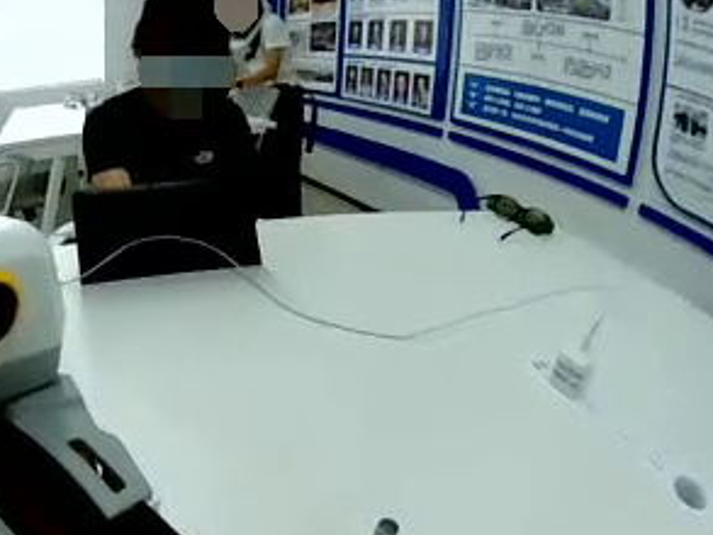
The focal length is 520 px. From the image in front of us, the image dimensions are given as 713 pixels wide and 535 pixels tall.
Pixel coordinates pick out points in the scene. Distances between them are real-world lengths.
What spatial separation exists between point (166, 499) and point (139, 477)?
0.16 metres

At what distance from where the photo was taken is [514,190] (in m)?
2.66

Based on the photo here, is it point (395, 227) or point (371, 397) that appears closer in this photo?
point (371, 397)

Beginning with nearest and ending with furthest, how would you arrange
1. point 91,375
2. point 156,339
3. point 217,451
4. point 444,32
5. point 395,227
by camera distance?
1. point 217,451
2. point 91,375
3. point 156,339
4. point 395,227
5. point 444,32

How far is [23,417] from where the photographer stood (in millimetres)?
141

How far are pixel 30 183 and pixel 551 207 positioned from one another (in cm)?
248.3

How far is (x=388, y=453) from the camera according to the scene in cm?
35.8

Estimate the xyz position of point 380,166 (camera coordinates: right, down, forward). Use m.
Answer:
(0.192, -0.717, 3.611)

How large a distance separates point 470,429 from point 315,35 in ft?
13.57

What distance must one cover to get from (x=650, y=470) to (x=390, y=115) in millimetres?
3250

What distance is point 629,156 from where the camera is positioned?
6.692 feet

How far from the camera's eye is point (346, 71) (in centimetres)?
372.7

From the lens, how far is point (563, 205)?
2403mm

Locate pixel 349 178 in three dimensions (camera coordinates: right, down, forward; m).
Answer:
(-0.038, -0.691, 3.966)

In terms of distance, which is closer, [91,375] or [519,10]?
[91,375]

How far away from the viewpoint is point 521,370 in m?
0.50

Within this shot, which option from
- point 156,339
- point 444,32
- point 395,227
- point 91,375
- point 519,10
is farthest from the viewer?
point 444,32

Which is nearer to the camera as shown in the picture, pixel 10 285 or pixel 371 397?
pixel 10 285

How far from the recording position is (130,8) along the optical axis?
12.620ft

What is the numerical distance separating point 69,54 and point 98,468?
15.253ft

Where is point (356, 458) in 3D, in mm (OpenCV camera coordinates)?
(3, 135, 349)

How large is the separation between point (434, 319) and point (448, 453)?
0.22 meters

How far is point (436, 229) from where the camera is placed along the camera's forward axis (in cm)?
91.8
